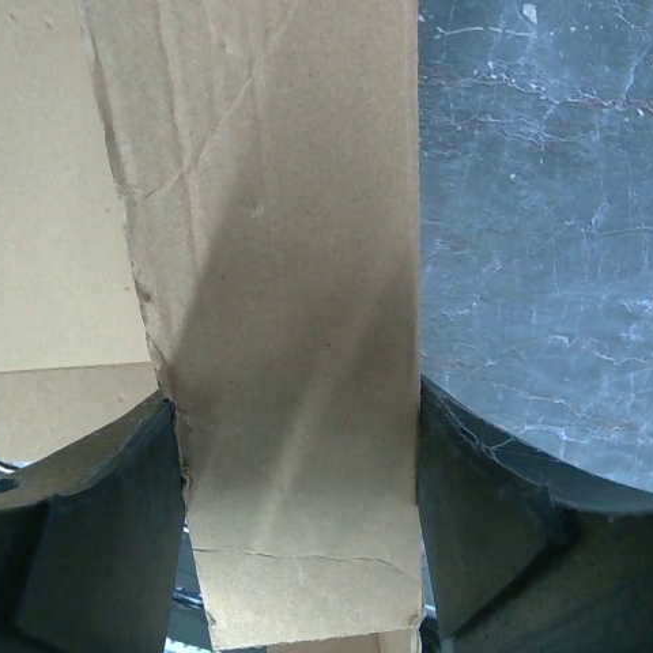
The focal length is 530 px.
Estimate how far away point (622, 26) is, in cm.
24.8
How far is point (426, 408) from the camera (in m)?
0.12
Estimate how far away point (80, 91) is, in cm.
25.4
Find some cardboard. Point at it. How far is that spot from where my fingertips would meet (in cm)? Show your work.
Where the fingertips would meet: pixel (302, 388), depth ≈ 14.9 cm
Cardboard: pixel (261, 116), depth ≈ 9.7 cm
Ahead = object depth - fingertip depth = 9.7 - 14.9 = -5.2 cm
Right of the fingertips ≈ -0.7 cm
Down from the fingertips ≈ -5.5 cm
Total distance = √(ahead² + right² + down²) = √((-5.2)² + (-0.7)² + (-5.5)²) = 7.6 cm
